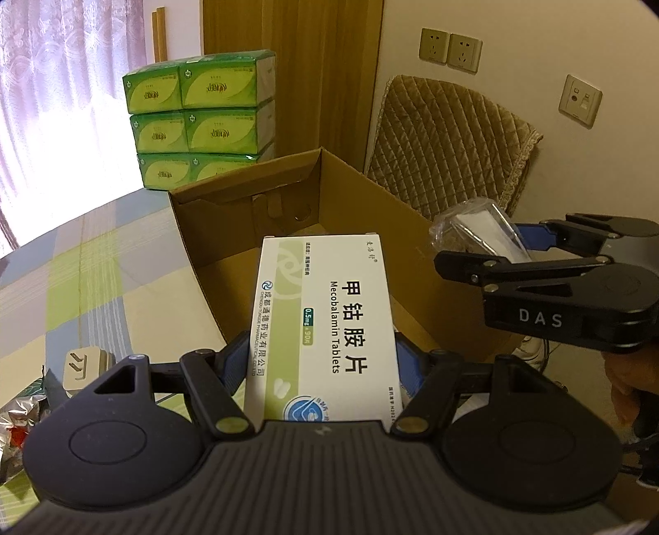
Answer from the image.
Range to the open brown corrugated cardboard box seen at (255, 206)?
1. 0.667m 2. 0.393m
2
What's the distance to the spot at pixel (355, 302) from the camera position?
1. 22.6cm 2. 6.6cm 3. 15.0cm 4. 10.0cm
3
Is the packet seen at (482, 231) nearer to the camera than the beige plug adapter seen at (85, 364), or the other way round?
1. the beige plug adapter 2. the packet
2
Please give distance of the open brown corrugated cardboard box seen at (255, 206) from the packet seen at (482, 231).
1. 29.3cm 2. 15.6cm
1
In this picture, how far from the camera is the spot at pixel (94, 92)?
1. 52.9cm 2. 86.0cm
2
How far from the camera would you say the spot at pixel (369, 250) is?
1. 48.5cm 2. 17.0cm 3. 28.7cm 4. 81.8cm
2
